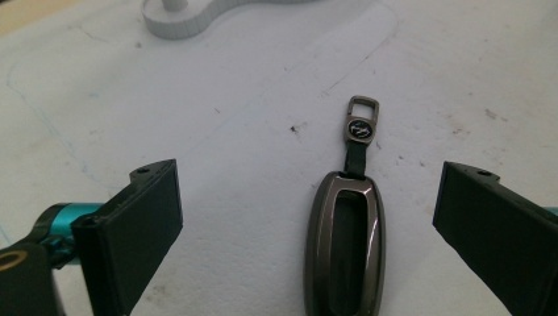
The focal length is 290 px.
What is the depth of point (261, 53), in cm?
23.8
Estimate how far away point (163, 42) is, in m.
0.243
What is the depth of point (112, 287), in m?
0.060
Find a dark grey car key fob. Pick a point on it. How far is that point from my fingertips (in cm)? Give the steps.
Where the fingertips would meet: at (303, 177), depth: about 11.4 cm
Dark grey car key fob: at (345, 244), depth: about 14.8 cm
Ahead = object depth - fingertip depth = 14.8 - 11.4 = 3.4 cm
Right of the fingertips: about 2.5 cm
Down from the fingertips: about 3.7 cm
Distance = sqrt(ahead^2 + right^2 + down^2) = sqrt(3.4^2 + 2.5^2 + 3.7^2) = 5.6 cm
